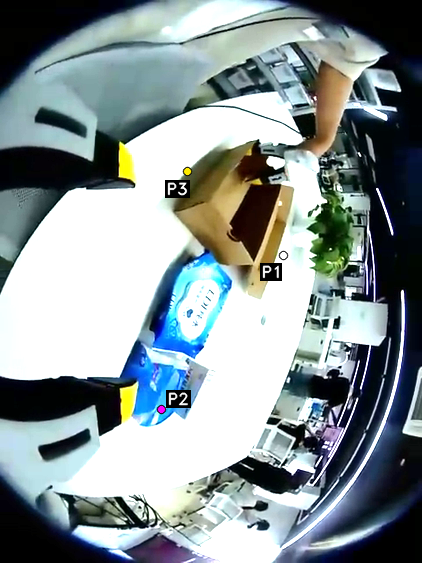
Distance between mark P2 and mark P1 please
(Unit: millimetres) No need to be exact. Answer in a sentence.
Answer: Mark P2 and mark P1 are 665 mm apart.
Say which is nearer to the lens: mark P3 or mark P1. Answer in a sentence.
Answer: Comparing how far mark P3 and mark P1 are from the camera, the nearer is mark P3.
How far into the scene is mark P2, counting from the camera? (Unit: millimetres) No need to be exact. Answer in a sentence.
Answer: Mark P2 is at a depth of 231 mm.
